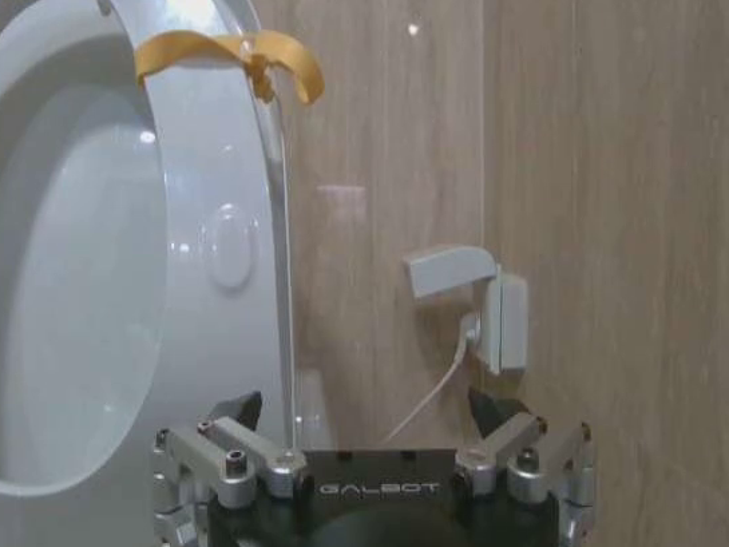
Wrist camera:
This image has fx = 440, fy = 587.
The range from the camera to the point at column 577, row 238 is 45.6 centimetres.
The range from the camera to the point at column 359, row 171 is 62.8 centimetres.
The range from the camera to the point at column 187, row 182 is 31.1 centimetres.
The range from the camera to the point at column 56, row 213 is 38.1 centimetres.
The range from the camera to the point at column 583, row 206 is 44.2 centimetres.
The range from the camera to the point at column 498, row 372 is 57.3 centimetres.
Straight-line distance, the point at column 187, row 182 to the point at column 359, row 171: 34.6 centimetres.
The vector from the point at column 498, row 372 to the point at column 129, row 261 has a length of 44.8 centimetres.
